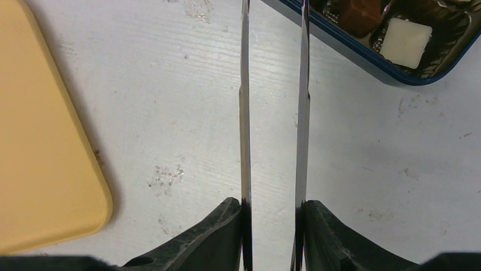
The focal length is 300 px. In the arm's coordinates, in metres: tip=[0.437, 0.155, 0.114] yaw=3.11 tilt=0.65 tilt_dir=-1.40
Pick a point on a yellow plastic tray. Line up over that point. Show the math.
Yellow plastic tray: pixel (47, 195)
Going straight down, the gripper lands at: (293, 160)
Gap right in the image: about -0.239 m
Gap up in the image: about -0.042 m
Image right, in the arm's axes = (cos(yaw), sin(yaw)) = (cos(3.11), sin(3.11)) = (-1.000, 0.032)
Image up, in the arm's axes = (-sin(yaw), cos(yaw)) = (-0.032, -1.000)
Move = gap right * image right + gap up * image up = -0.239 * (-1.000, 0.032) + (-0.042) * (-0.032, -1.000) = (0.240, 0.034) m
Target = tip + move = (0.437, 0.155) + (0.240, 0.034) = (0.677, 0.189) m
Length of the move = sqrt(0.240^2 + 0.034^2) = 0.242 m
Lined up before the move (within 0.02 m)? 0.242 >= 0.02, so no
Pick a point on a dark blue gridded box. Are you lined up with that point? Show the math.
Dark blue gridded box: pixel (457, 19)
Going straight down, the gripper lands at: (293, 160)
Gap right in the image: about 0.097 m
Gap up in the image: about 0.094 m
Image right, in the arm's axes = (cos(yaw), sin(yaw)) = (cos(3.11), sin(3.11)) = (-1.000, 0.032)
Image up, in the arm's axes = (-sin(yaw), cos(yaw)) = (-0.032, -1.000)
Move = gap right * image right + gap up * image up = 0.097 * (-1.000, 0.032) + 0.094 * (-0.032, -1.000) = (-0.100, -0.091) m
Target = tip + move = (0.437, 0.155) + (-0.100, -0.091) = (0.337, 0.064) m
Length of the move = sqrt((-0.100)^2 + (-0.091)^2) = 0.135 m
Lined up (within 0.02 m)? 0.135 >= 0.02, so no
